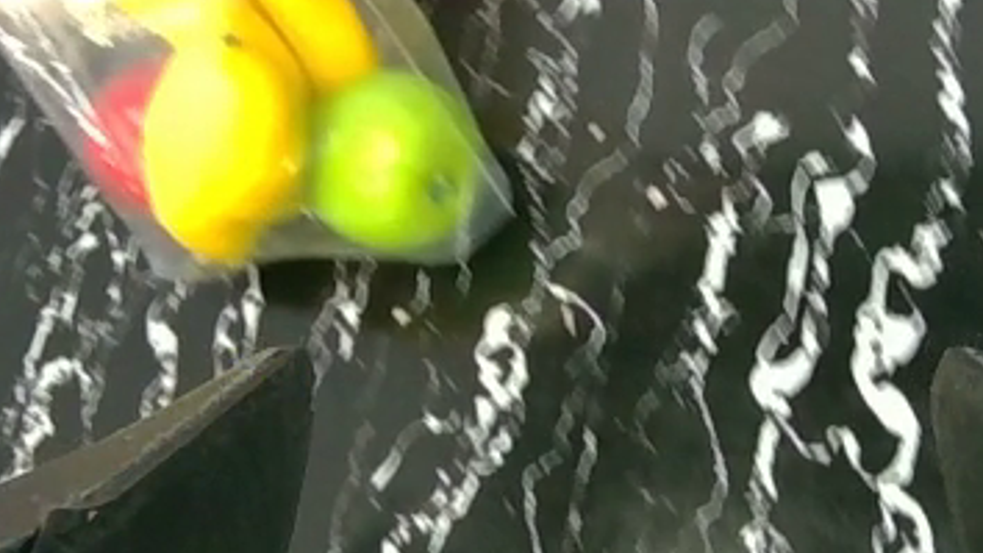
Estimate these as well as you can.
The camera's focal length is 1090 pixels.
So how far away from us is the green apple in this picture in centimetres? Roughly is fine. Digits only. 45
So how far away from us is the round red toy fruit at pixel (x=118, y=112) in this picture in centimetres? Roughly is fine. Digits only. 48
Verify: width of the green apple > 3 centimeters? yes
